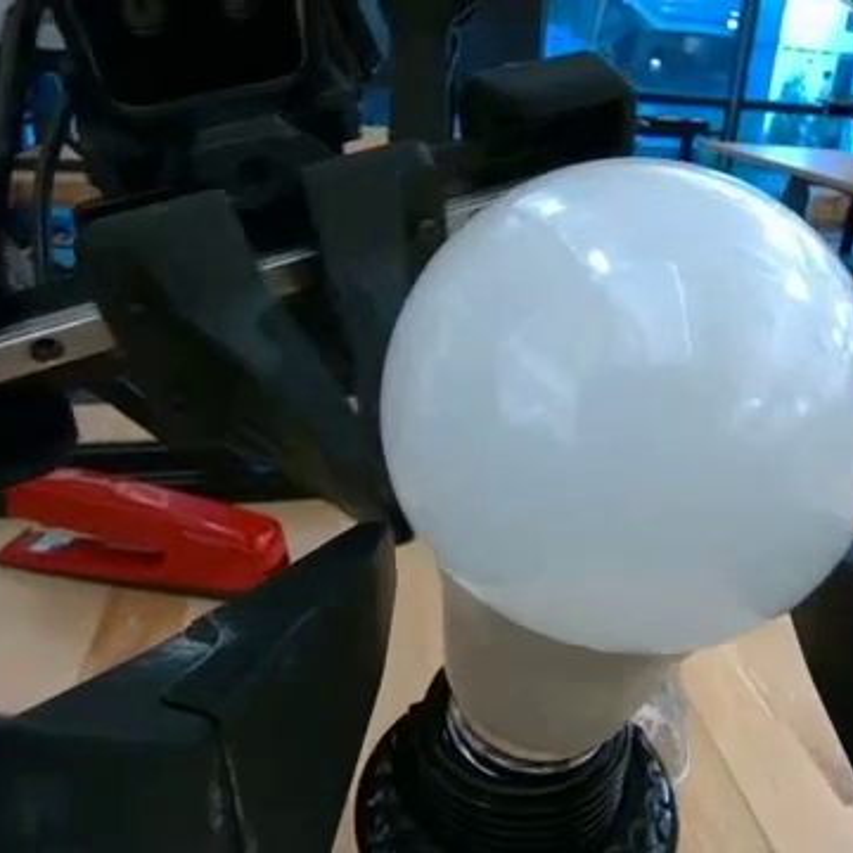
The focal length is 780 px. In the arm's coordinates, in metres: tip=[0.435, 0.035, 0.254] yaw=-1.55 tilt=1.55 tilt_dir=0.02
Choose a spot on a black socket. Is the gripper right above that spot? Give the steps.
Black socket: at (512, 783)
Going straight down, the gripper lands at: (619, 549)
Error right in the picture ≈ -0.014 m
Error up in the picture ≈ -0.010 m
Picture right, in the arm's axes = (cos(yaw), sin(yaw)) = (cos(-1.55), sin(-1.55)) = (0.021, -1.000)
Picture up, in the arm's axes = (-sin(yaw), cos(yaw)) = (1.000, 0.021)
Move = error right · picture right + error up · picture up = -0.014 · (0.021, -1.000) + (-0.010) · (1.000, 0.021) = (-0.010, 0.014) m
New position = tip + move = (0.435, 0.035) + (-0.010, 0.014) = (0.425, 0.049) m
Length of the move = √((-0.010)² + 0.014²) = 0.017 m
Lined up (within 0.02 m)? 0.017 < 0.02, so yes
